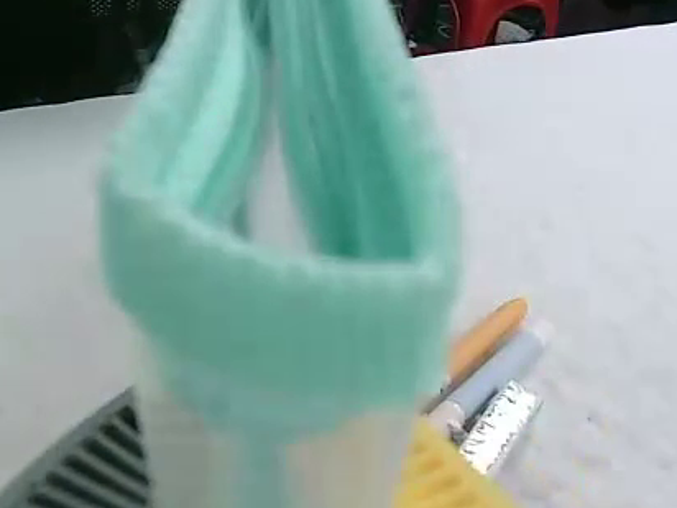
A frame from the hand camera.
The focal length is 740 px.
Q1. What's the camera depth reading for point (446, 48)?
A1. 187 cm

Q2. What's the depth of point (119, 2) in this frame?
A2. 56 cm

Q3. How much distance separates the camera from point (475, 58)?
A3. 57 cm

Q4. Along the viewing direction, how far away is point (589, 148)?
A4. 48 cm

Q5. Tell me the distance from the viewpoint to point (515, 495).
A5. 28 cm

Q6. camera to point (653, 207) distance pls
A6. 44 cm

